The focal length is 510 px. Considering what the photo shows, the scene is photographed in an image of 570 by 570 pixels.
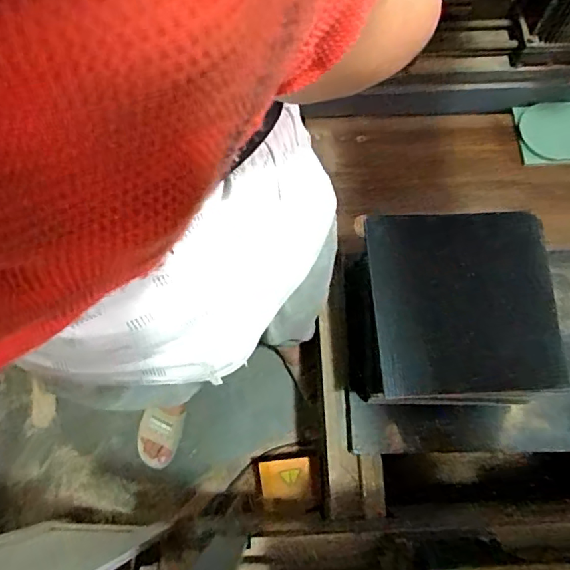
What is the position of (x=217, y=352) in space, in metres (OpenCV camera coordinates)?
(-0.052, 0.052, 0.399)

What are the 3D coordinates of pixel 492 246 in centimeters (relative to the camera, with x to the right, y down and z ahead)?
(34.4, -6.5, 85.3)

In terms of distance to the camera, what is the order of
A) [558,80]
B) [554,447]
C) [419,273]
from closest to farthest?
[419,273], [554,447], [558,80]

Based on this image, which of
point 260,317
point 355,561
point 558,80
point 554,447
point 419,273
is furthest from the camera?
point 558,80

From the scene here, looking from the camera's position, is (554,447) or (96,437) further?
(96,437)

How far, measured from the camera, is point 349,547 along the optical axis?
75.4 cm

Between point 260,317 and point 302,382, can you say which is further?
point 302,382

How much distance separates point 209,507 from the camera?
3.883 ft

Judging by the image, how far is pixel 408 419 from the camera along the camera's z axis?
96.4cm

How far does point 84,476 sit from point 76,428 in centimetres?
11.0

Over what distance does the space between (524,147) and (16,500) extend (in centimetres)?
139.0

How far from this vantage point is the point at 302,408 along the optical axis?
1234mm

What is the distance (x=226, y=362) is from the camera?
1.361ft

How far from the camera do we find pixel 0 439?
4.133 ft

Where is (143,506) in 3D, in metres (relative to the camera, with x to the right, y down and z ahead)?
(-0.323, 0.503, 1.196)

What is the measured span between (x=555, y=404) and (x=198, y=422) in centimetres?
78.6

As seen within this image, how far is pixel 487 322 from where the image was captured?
0.82 meters

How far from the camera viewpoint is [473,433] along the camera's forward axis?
95.7 cm

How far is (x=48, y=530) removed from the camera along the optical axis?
107.5 cm

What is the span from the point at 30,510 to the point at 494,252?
1155 millimetres

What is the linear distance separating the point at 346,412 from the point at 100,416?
638mm

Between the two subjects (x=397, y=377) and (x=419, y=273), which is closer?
(x=397, y=377)

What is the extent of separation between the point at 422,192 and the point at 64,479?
1027mm
